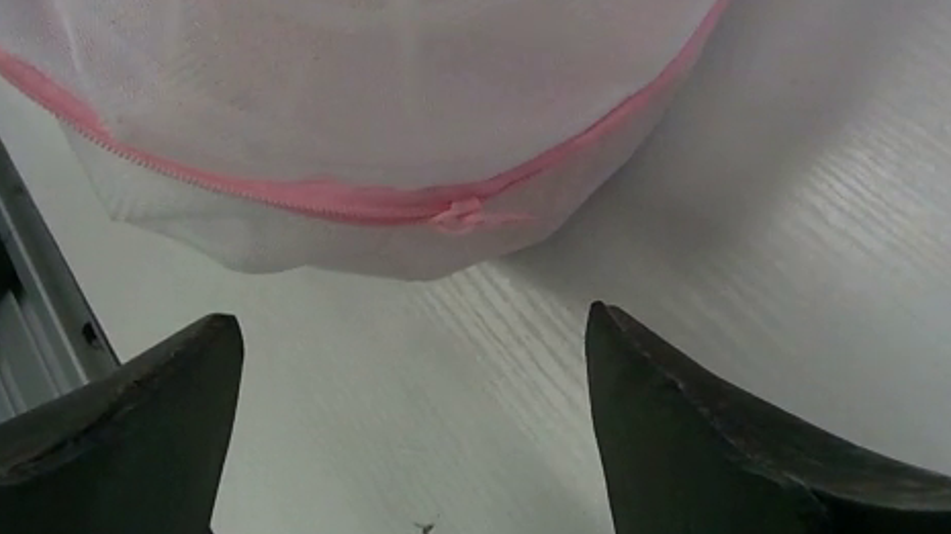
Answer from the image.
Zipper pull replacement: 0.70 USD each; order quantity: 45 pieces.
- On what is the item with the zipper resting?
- On a pale, grained surface
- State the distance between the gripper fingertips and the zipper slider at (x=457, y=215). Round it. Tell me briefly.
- Approximately 1 inch.
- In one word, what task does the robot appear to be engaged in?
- Grasping
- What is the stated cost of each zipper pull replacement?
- 0.70 USD
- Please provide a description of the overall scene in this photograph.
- A translucent white fabric item with a pink zipper rests on a pale surface with a faint wood-like grain. Two dark gripper fingers extend into view from the lower left and lower right. Part of a grey metallic structure is visible at the left edge.
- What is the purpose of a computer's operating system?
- An operating system manages a computer's hardware and provides services that allow other programs to run.
